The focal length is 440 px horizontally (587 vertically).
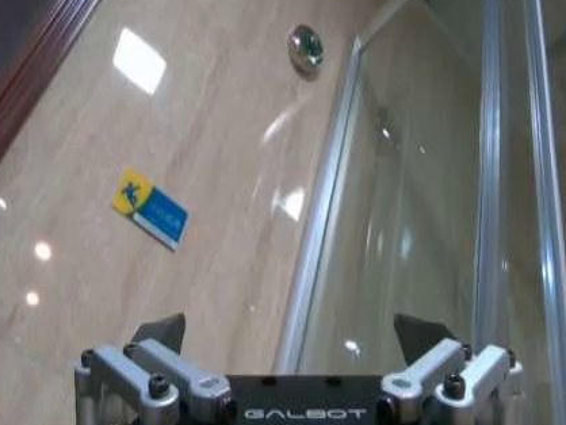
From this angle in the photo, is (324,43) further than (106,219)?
Yes

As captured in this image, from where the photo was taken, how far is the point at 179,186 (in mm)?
782

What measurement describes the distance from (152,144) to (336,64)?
20.40 inches

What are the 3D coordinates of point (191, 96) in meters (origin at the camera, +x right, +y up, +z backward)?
(-0.178, 0.169, -0.842)

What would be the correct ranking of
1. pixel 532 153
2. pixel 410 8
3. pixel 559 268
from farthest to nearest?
1. pixel 410 8
2. pixel 532 153
3. pixel 559 268

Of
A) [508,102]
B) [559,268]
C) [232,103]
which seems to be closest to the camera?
[559,268]

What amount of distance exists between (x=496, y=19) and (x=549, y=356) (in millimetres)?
439

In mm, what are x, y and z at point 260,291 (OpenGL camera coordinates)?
(-41, -107, -809)

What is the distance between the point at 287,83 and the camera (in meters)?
0.981

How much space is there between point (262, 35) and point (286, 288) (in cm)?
43.3

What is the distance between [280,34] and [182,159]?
1.204ft

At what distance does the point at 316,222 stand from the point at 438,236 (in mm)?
253

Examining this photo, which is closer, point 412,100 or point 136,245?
point 136,245

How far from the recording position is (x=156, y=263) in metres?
0.725

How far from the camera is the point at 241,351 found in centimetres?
76.1

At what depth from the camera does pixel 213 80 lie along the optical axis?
0.878m

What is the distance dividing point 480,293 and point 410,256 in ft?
1.330

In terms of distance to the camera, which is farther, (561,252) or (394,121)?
(394,121)

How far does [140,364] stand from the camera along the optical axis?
5.81 inches

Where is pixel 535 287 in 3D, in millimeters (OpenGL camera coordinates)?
(263, -58, -471)

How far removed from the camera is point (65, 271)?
649mm

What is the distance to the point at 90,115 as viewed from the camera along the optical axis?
0.730 metres

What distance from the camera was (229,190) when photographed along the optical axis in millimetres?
831
